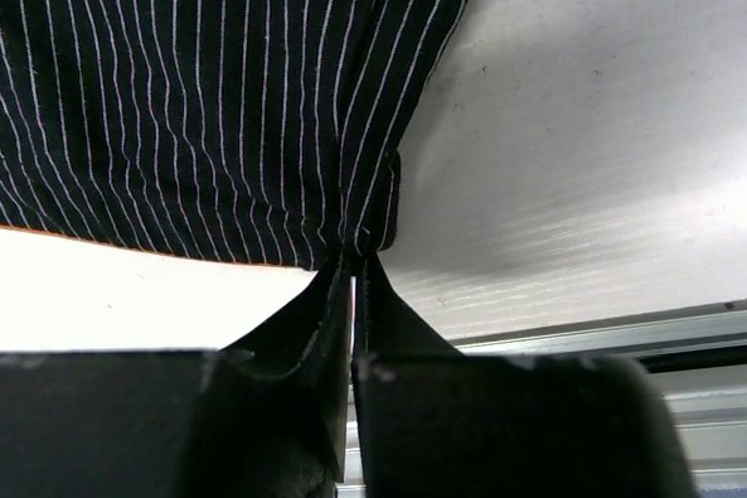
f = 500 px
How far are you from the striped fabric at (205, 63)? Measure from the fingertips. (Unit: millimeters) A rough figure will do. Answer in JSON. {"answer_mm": 69}
